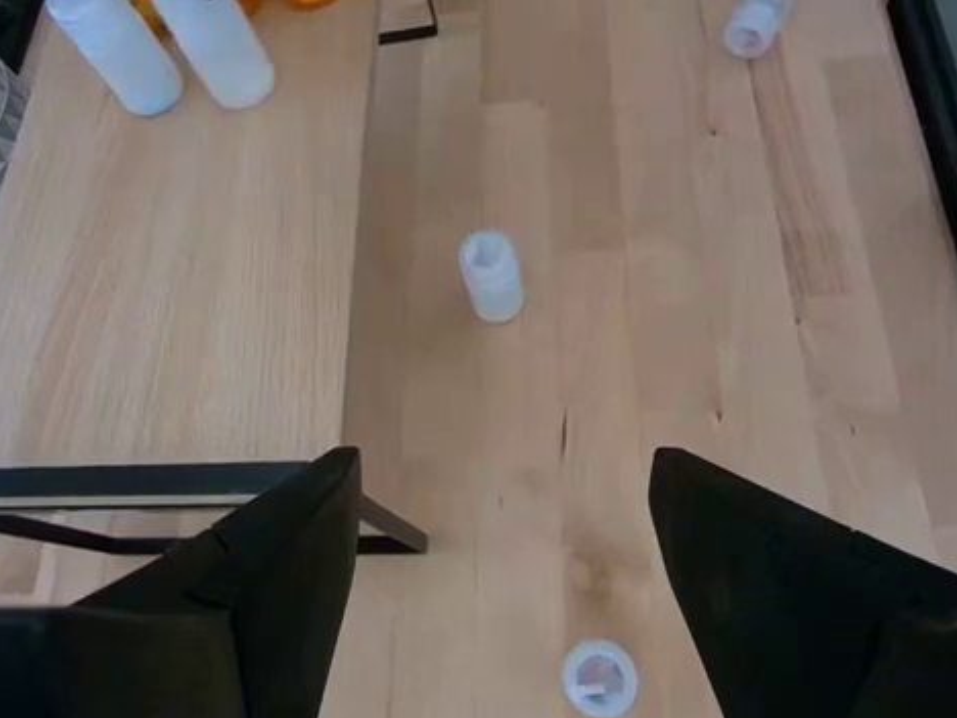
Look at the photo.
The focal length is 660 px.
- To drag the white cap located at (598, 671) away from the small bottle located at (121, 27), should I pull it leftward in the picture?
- No.
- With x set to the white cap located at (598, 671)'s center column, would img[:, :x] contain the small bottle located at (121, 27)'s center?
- Yes.
